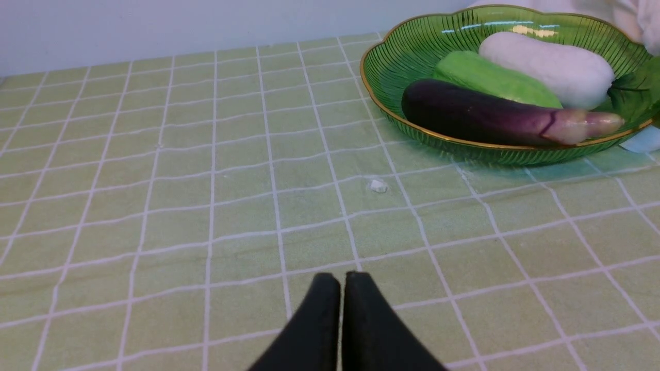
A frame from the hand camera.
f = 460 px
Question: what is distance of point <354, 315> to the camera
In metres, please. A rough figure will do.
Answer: Depth: 0.09 m.

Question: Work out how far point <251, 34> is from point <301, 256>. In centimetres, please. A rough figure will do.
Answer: Approximately 33 cm.

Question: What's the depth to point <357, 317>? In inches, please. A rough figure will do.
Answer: 4 in.

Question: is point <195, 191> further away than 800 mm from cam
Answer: No

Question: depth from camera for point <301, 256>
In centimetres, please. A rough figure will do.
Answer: Roughly 29 cm.

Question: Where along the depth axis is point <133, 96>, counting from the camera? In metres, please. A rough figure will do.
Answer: Estimated at 0.46 m.

